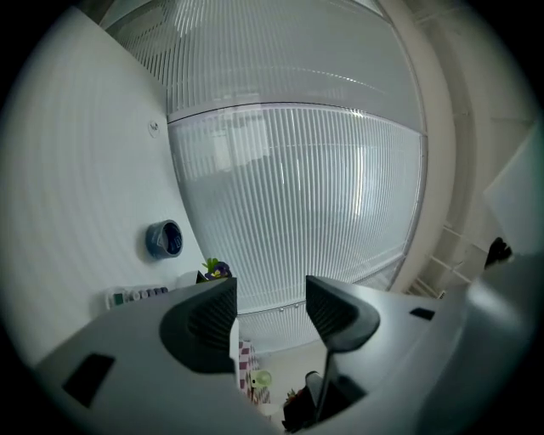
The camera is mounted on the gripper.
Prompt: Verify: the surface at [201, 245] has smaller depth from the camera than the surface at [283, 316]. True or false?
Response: true

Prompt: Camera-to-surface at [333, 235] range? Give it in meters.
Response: 0.605 m

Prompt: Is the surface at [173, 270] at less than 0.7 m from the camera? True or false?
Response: true

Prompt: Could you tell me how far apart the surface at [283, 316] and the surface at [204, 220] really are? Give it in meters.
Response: 0.856 m

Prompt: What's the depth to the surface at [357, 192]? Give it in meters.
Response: 0.540 m

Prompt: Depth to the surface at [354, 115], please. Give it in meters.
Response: 0.405 m

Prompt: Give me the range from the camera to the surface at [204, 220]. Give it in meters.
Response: 0.470 m

